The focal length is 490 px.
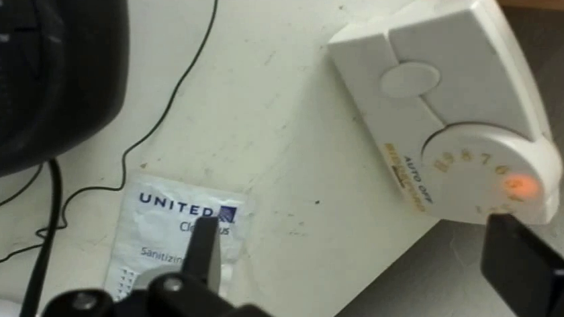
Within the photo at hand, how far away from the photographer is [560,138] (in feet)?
1.058

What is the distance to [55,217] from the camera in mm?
201

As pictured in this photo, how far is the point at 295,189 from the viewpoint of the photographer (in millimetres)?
252

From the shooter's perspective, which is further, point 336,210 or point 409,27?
point 336,210

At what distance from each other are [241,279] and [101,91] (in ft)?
0.435

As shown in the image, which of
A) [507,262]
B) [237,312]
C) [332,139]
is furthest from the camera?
[332,139]

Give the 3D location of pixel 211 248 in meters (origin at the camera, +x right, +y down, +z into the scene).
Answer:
(-0.019, 0.025, 0.133)

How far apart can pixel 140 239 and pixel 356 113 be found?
0.122 m

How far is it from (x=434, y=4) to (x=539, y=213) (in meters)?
0.091

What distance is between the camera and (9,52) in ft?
0.500

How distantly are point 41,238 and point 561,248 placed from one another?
0.886 ft

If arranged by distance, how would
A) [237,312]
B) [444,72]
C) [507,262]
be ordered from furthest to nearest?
[444,72] → [507,262] → [237,312]

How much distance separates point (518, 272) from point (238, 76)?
138mm

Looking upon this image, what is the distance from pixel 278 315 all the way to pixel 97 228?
113 mm

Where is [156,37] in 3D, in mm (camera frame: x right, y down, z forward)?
(-53, -51, 208)

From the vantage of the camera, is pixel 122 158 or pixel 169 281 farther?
pixel 122 158

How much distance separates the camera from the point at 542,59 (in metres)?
0.376

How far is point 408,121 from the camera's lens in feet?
0.716

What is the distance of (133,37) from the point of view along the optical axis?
206mm

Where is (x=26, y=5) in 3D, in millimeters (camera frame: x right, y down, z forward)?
(-79, -47, 150)

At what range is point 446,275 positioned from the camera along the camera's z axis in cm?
30.7

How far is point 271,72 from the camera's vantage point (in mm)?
227

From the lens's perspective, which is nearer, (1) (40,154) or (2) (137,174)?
(1) (40,154)
